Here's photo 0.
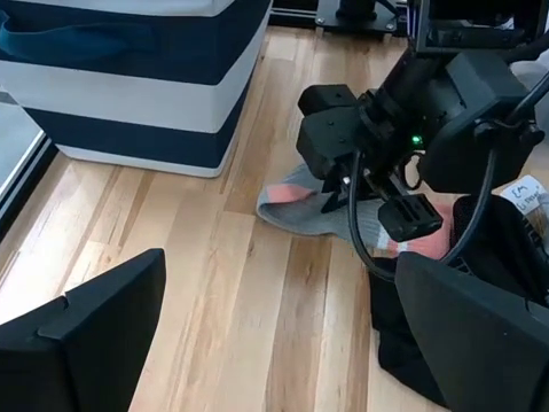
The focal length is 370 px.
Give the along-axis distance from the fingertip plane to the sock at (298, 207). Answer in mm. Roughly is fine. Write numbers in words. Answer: three hundred eighteen millimetres
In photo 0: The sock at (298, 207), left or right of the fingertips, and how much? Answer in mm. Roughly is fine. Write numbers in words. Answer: right: forty-seven millimetres
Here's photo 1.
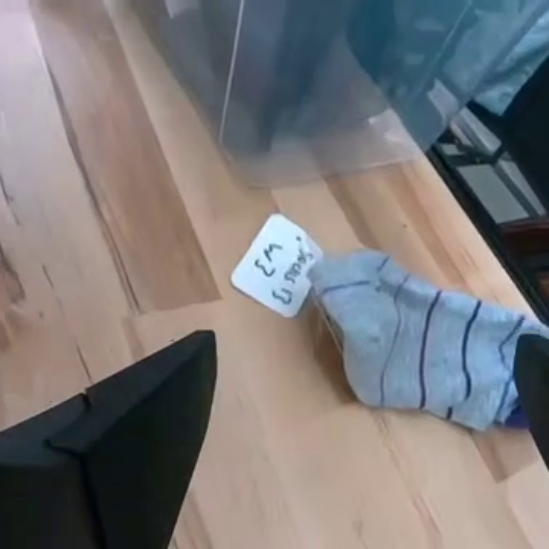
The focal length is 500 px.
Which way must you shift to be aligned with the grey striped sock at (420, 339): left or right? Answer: right
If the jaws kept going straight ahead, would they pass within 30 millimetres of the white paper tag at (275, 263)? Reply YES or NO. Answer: NO
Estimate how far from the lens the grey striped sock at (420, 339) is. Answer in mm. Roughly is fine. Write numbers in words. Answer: two hundred forty-eight millimetres
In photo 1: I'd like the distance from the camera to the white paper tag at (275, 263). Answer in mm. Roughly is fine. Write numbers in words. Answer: two hundred fifty-eight millimetres
